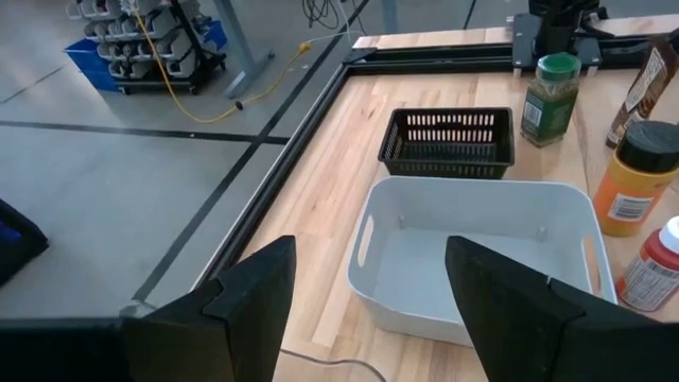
**Question:** In which direction, right or left, would the black lid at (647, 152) travel across the frame if it were brought toward the middle?
**Answer:** left

**Question:** Suppose a toy car drives from the black lid straight to the photo's left side. Does it have to cross the middle of the photo?
**Answer:** yes

